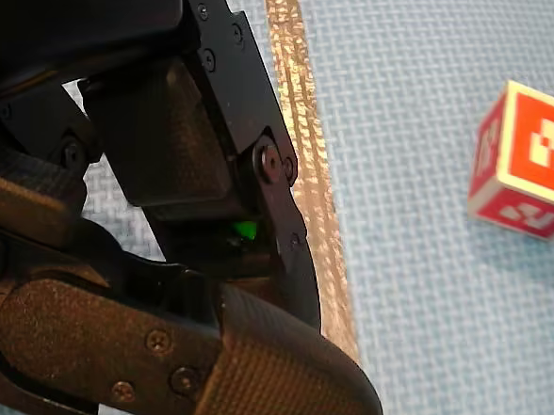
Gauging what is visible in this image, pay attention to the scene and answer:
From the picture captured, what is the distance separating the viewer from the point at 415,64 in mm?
217

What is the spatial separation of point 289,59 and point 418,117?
0.049 metres

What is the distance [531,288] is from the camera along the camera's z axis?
19.7 centimetres

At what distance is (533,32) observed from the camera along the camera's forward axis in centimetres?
22.5

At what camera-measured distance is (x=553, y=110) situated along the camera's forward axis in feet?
0.584

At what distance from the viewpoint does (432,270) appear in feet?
0.648

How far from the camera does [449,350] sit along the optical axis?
19.0 cm

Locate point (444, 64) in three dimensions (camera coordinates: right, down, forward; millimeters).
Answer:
(61, -52, 217)

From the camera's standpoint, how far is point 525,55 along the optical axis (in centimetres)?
22.1

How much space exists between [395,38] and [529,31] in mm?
61

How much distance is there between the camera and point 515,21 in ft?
0.742

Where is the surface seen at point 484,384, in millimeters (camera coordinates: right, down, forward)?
(68, 56, 187)

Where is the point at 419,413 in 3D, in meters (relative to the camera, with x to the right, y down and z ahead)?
(0.045, 0.063, 0.184)

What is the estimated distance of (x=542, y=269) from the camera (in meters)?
0.198

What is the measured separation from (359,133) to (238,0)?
6.8 centimetres

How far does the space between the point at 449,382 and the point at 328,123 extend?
0.093m

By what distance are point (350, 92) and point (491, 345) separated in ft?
0.317

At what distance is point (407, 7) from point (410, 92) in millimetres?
38
